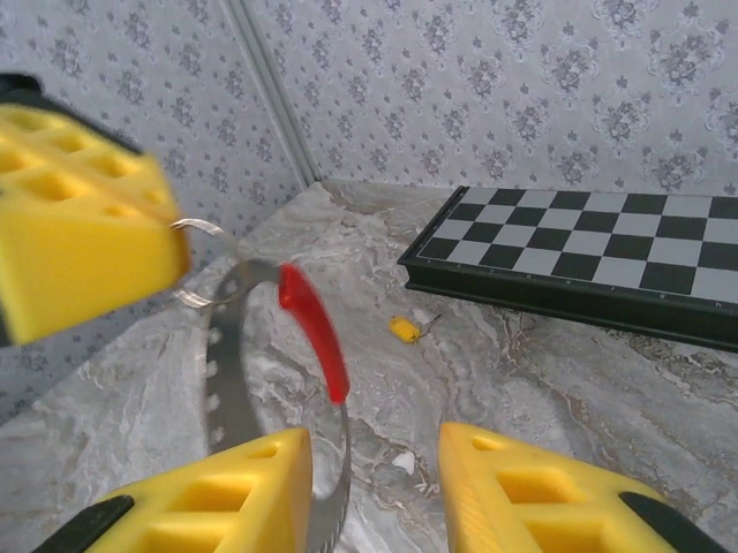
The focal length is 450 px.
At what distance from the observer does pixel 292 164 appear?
3.115 ft

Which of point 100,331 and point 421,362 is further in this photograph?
point 100,331

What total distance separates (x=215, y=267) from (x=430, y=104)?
445mm

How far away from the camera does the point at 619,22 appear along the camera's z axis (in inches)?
18.85

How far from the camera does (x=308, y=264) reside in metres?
0.691

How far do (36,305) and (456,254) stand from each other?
468 millimetres

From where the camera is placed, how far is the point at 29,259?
9.3 cm

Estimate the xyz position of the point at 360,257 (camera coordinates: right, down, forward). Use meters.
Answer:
(-0.015, -0.029, 0.661)

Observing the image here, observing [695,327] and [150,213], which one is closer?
[150,213]

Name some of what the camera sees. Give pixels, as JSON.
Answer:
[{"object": "keyring", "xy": [314, 328]}]

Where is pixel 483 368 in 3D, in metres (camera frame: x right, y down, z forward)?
(0.111, 0.090, 0.442)

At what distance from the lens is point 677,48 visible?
46.2cm

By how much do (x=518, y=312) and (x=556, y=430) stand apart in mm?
144

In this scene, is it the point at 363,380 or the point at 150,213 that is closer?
the point at 150,213

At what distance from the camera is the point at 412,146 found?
76.5 cm

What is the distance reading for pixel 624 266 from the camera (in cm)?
43.3

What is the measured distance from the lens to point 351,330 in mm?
545

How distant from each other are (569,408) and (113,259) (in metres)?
0.380
